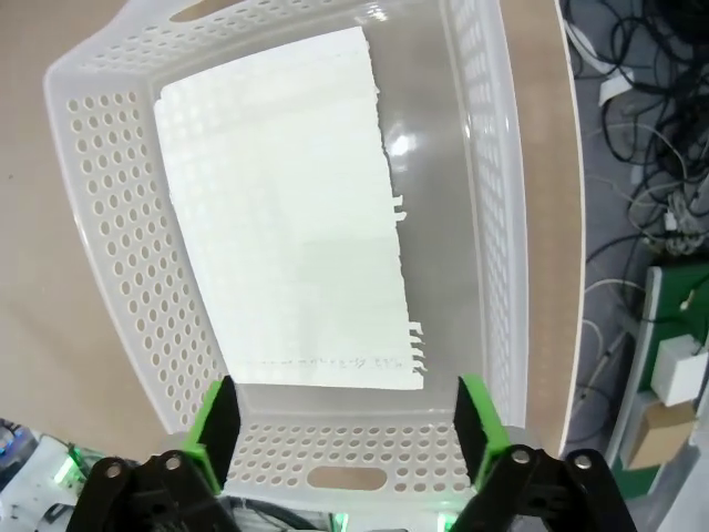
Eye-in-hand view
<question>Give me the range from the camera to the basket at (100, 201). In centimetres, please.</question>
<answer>18.5 cm.</answer>
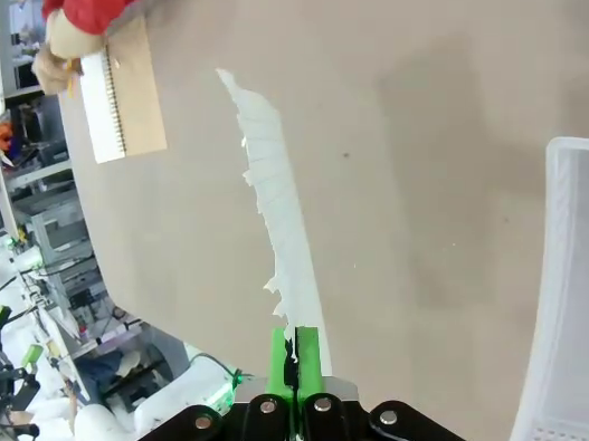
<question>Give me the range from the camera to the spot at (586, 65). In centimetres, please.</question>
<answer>21.3 cm.</answer>
